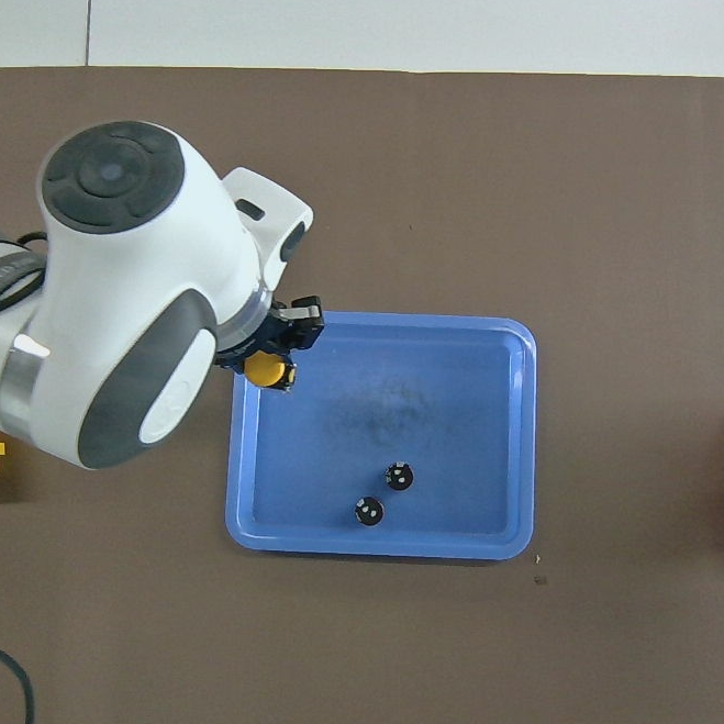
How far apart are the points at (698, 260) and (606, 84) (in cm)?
23.7
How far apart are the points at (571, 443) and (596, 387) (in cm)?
7.0
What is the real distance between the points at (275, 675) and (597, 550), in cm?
38.0
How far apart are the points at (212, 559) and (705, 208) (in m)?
0.697
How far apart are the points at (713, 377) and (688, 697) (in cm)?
35.2
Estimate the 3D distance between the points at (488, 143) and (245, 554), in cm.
55.1
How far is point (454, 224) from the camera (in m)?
0.881
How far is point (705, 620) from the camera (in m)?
0.829
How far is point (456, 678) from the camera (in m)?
0.818
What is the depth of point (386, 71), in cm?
90.0
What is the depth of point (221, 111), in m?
0.890
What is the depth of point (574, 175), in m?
0.886
